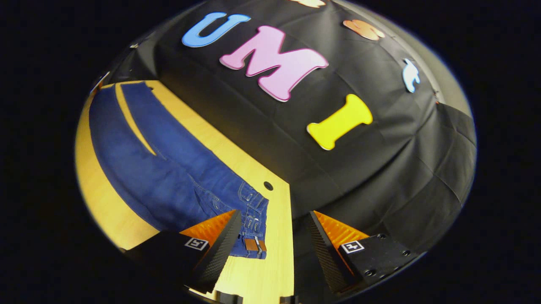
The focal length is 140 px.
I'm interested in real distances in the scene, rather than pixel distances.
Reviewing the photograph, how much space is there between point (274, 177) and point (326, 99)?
1.606 feet

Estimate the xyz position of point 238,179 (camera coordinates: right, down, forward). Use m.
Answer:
(-0.118, 0.098, 0.471)

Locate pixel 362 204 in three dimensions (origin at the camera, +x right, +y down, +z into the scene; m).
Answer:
(0.440, 0.268, 0.502)

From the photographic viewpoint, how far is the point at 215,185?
0.364m

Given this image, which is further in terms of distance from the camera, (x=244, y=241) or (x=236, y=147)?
(x=236, y=147)

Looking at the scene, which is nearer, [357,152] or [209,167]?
[209,167]

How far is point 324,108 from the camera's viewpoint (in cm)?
47.8

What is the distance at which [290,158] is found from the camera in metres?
0.645

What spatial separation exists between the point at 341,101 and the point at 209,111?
57.5 centimetres

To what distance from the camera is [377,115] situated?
1.434 ft

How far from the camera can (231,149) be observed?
639 millimetres

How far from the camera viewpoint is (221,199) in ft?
1.106

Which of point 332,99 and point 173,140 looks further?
point 332,99

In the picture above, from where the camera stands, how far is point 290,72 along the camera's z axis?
409mm

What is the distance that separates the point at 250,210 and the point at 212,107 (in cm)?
50.8

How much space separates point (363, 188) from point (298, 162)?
1.233ft

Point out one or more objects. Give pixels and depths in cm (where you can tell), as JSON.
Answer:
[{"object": "table", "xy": [262, 270]}, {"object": "black cloth wall", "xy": [338, 169], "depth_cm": 62.3}, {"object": "waist", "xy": [253, 229], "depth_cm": 32.0}, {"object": "jeans", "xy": [169, 177], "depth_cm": 26.1}]

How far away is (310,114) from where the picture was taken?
1.647ft
